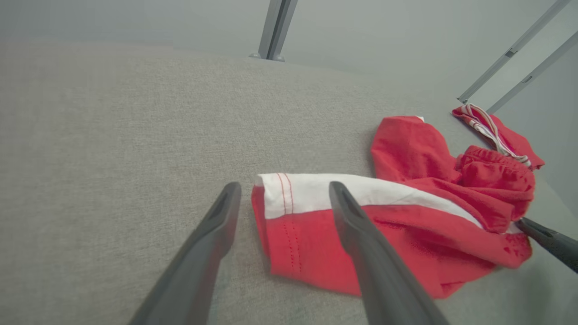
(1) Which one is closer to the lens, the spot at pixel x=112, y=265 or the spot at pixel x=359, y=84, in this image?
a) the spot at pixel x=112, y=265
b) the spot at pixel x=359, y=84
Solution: a
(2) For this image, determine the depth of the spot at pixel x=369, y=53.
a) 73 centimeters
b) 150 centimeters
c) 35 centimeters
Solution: a
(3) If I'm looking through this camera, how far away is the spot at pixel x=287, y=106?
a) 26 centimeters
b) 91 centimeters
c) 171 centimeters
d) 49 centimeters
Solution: a
